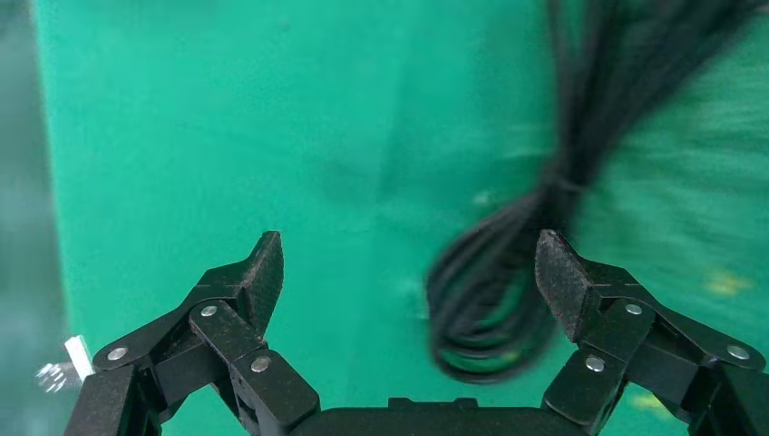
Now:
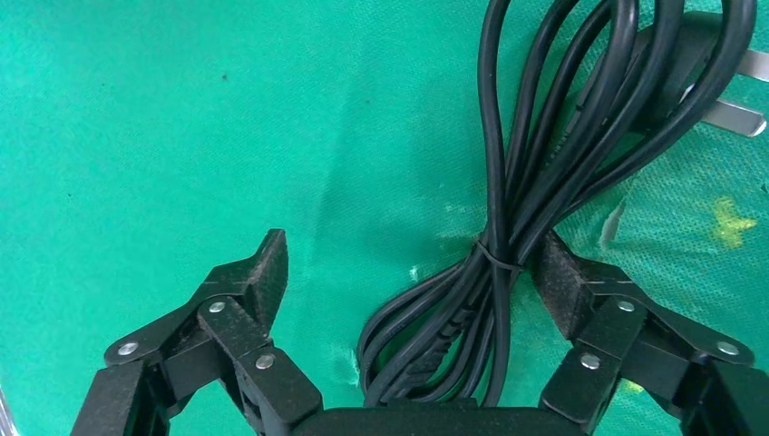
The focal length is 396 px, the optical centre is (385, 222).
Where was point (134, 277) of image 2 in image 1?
[206, 238]
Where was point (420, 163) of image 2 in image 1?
[484, 88]
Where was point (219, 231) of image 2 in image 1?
[286, 182]
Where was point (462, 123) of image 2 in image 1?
[525, 40]
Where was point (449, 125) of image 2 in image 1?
[512, 45]
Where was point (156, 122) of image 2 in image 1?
[220, 84]
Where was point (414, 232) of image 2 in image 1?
[481, 158]
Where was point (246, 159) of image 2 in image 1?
[309, 107]
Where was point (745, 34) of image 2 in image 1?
out of view
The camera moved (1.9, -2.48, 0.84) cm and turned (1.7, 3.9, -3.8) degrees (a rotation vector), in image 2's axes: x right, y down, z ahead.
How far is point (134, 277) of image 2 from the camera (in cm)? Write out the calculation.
Same point in image 1: (206, 238)
Lens distortion: small
With the camera's turn undone = (206, 238) rotated by (-1.7, -3.9, 3.8) degrees = (171, 237)
Parallax in y = 237 - 277 = -40 px
Pixels from centre = 237 - 222 = 15 px
Depth = (focal length * move down - pixels from centre * move ahead) / parallax = (396 * (-2.48) - 15 * 0.84) / (-40) = (-982.08 - 12.6) / (-40) = -994.68 / (-40) = 24.9 cm
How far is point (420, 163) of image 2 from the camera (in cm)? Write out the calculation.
Same point in image 1: (484, 88)
Lens distortion: small
With the camera's turn undone = (484, 88) rotated by (-1.7, -3.9, 3.8) degrees = (463, 109)
Parallax in y = 109 - 163 = -54 px
Pixels from centre = 109 - 222 = -113 px
Depth = (focal length * move down - pixels from centre * move ahead) / parallax = (396 * (-2.48) - (-113) * 0.84) / (-54) = (-982.08 - (-94.92)) / (-54) = -887.16 / (-54) = 16.4 cm
